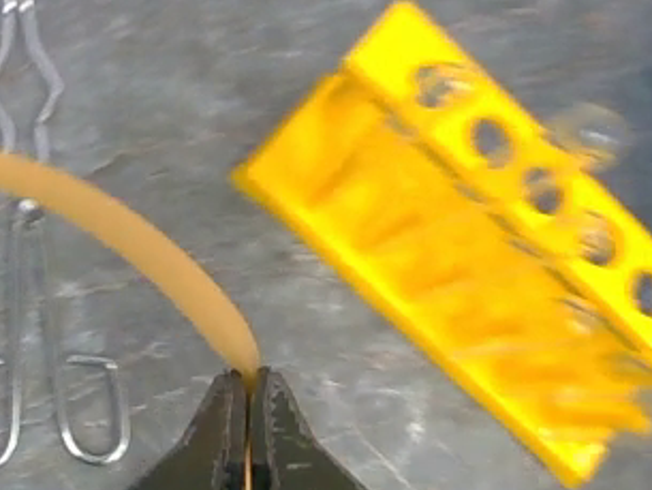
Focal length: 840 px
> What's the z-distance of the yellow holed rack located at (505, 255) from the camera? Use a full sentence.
Measured from the camera, the yellow holed rack located at (505, 255) is 37.6 cm away.
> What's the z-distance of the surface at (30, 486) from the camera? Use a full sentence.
Measured from the camera, the surface at (30, 486) is 35.2 cm away.
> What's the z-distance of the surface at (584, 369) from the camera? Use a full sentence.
Measured from the camera, the surface at (584, 369) is 40.1 cm away.
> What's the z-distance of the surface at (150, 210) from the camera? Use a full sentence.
Measured from the camera, the surface at (150, 210) is 39.3 cm away.
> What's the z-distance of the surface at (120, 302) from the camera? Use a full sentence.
Measured from the camera, the surface at (120, 302) is 38.1 cm away.
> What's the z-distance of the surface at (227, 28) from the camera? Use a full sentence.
Measured from the camera, the surface at (227, 28) is 42.5 cm away.
